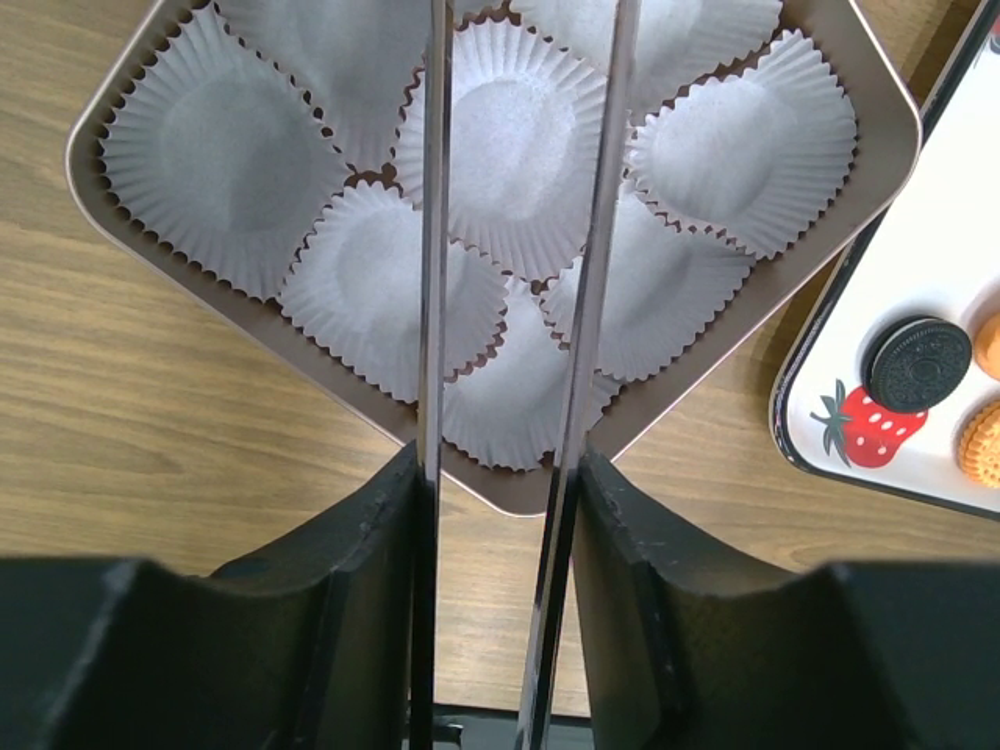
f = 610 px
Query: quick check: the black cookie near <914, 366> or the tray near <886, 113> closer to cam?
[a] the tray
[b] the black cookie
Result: a
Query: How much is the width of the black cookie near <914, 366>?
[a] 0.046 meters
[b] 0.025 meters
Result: a
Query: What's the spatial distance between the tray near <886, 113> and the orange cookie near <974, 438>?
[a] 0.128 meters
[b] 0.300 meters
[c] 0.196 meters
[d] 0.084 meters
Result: c
